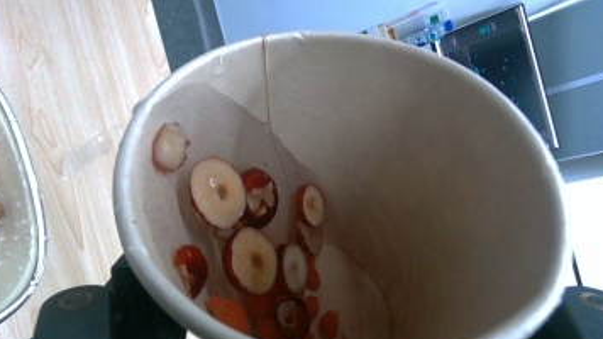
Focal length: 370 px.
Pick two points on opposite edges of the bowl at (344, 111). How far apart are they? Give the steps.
Actual size ≈ 8.2 cm
Opposite edges: (126, 254), (557, 169)
Apparent size = √((557 − 126)² + (254 − 169)²) = 439 px
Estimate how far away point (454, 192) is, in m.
0.095
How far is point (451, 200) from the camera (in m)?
0.096
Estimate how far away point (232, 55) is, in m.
0.092
